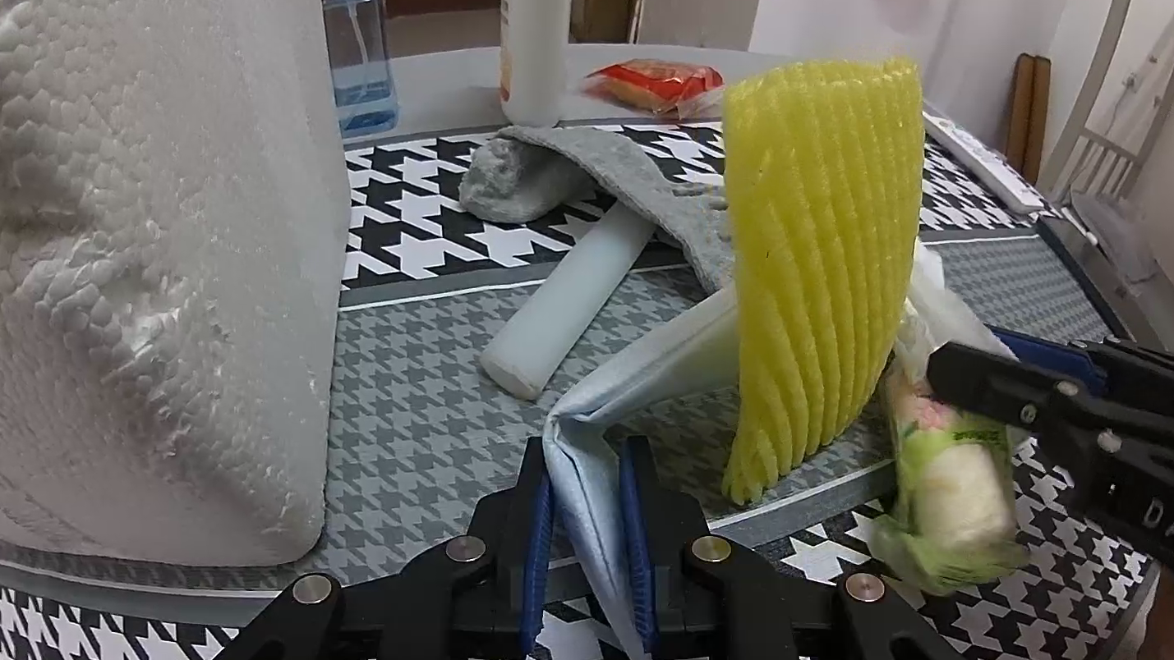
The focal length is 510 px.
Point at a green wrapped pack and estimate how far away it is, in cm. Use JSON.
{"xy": [952, 489], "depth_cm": 10.6}
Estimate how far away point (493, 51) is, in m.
0.371
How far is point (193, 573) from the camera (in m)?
0.102
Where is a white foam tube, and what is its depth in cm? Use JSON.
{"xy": [574, 300], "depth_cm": 17.4}
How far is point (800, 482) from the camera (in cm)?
14.2
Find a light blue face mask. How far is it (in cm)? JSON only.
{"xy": [591, 489], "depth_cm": 9.9}
